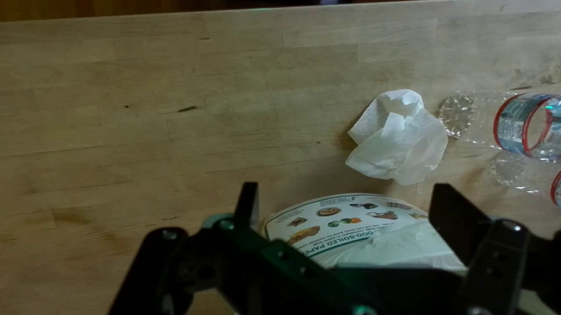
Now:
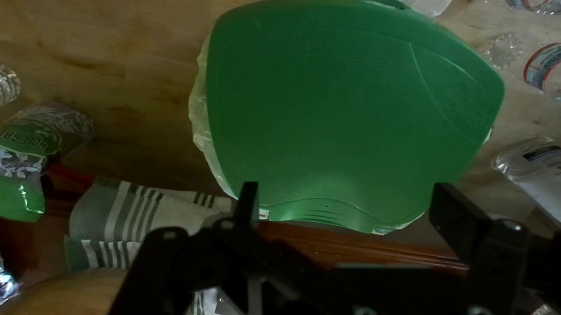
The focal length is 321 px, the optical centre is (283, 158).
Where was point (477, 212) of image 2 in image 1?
on the gripper
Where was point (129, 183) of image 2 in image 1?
out of view
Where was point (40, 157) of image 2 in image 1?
out of view
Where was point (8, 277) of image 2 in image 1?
out of view
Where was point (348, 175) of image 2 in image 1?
out of view
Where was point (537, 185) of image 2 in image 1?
out of view
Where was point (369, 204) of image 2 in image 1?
out of view
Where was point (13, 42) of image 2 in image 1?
out of view
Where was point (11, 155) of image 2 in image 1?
out of view
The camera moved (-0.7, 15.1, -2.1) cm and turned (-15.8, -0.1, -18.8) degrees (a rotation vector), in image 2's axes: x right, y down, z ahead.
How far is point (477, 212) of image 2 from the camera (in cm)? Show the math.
Same point in image 1: it moves with the camera, so can't triangulate
Estimated depth ≈ 12.7 cm
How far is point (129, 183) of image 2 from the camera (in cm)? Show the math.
Same point in image 1: out of view, so can't triangulate
Estimated depth ≈ 44.1 cm
